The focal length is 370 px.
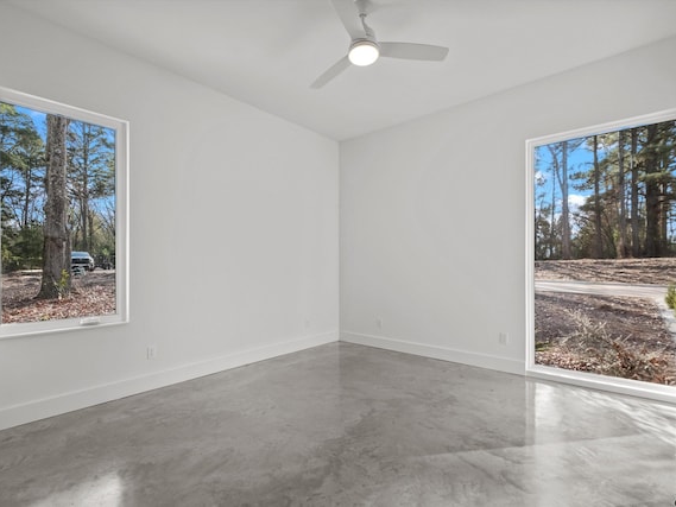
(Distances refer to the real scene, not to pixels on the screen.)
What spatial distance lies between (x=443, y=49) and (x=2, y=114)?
10.6ft

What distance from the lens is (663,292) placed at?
10.8ft

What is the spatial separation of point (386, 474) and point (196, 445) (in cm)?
125

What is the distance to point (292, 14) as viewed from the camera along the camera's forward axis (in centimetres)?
279

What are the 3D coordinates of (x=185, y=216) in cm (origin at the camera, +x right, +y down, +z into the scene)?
(-157, -38, 382)

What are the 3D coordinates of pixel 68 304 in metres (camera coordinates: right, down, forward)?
(-2.24, 0.42, 3.06)

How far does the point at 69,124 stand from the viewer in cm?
308

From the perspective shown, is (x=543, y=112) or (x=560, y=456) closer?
(x=560, y=456)

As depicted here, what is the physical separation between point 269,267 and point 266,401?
1851 mm

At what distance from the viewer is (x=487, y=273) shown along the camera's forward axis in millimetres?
4241

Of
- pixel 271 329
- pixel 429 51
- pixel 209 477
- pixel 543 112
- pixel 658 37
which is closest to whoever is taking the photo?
pixel 209 477

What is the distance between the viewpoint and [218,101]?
4.10m

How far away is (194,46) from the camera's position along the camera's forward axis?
3208mm

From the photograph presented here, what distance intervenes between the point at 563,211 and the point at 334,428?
125 inches

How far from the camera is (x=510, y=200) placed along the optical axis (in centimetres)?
407

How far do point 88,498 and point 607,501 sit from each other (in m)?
2.65

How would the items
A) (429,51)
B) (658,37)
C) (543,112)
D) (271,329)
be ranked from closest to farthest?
(429,51) → (658,37) → (543,112) → (271,329)

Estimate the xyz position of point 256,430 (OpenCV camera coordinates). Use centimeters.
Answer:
(-59, 128, 267)

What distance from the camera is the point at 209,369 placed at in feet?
13.0

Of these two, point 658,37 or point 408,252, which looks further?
point 408,252

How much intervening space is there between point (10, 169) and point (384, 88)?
11.1 feet

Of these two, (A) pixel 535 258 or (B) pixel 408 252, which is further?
(B) pixel 408 252

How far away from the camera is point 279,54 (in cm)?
331
